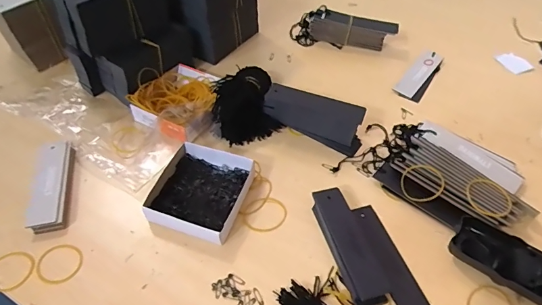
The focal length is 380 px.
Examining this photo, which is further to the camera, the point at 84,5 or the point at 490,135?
the point at 490,135

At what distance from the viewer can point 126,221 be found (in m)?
0.431

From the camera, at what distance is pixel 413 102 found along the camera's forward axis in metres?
0.570

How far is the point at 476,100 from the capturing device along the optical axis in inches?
22.69

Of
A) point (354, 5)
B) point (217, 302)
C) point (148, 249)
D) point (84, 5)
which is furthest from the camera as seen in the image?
point (354, 5)

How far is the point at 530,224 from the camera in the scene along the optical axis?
43.4 cm

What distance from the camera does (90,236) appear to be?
424 mm

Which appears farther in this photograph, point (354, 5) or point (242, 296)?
point (354, 5)

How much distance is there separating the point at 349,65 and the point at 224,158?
29.3 centimetres

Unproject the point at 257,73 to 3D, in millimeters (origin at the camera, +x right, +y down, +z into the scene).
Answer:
(-20, -117, 562)

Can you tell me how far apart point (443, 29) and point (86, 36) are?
1.950 ft

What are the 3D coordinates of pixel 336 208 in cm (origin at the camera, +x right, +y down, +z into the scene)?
(7.4, 6.3, 43.1)

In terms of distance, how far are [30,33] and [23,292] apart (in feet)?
1.387

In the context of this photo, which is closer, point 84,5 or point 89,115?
point 84,5

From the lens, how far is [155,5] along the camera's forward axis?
1.720 feet

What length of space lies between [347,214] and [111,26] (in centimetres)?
38.2

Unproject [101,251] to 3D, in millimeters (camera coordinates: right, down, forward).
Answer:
(-185, 108, 413)

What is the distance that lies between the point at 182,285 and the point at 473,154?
1.277ft

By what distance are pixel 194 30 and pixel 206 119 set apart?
5.66 inches

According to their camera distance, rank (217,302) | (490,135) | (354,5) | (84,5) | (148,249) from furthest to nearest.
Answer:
(354,5), (490,135), (84,5), (148,249), (217,302)

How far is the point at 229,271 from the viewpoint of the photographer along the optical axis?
396mm

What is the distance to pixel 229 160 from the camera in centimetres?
47.4

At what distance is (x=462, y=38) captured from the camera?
2.223 ft
